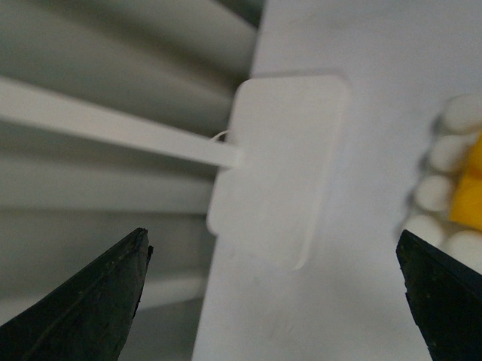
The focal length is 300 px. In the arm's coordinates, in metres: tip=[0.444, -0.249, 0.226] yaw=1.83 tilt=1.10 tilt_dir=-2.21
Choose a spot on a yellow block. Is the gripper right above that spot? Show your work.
Yellow block: pixel (471, 191)
Spot straight below the gripper: (458, 254)
Offset right in the image ~ 0.025 m
Offset up in the image ~ 0.039 m
Image right, in the arm's axes = (cos(yaw), sin(yaw)) = (cos(1.83), sin(1.83)) = (-0.256, 0.967)
Image up, in the arm's axes = (-sin(yaw), cos(yaw)) = (-0.967, -0.256)
Move = offset right * image right + offset up * image up = 0.025 * (-0.256, 0.967) + 0.039 * (-0.967, -0.256) = (-0.044, 0.014) m
New position = tip + move = (0.444, -0.249) + (-0.044, 0.014) = (0.400, -0.235) m
Distance to move = sqrt((-0.044)**2 + 0.014**2) = 0.046 m
Lined up (within 0.02 m)? 0.046 >= 0.02, so no
